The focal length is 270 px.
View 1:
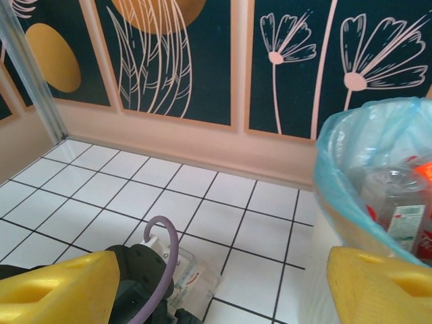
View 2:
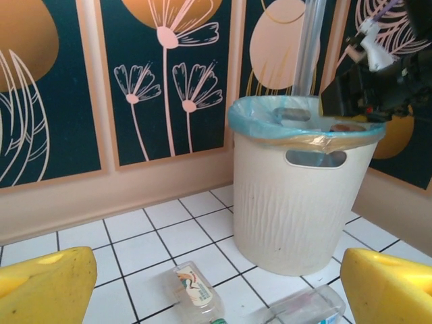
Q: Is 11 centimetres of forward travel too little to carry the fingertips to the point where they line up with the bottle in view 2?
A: Yes
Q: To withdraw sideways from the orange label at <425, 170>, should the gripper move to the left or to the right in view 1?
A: Left
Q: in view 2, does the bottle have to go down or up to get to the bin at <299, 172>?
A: Up
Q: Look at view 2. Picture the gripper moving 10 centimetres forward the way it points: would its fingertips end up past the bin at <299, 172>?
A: No
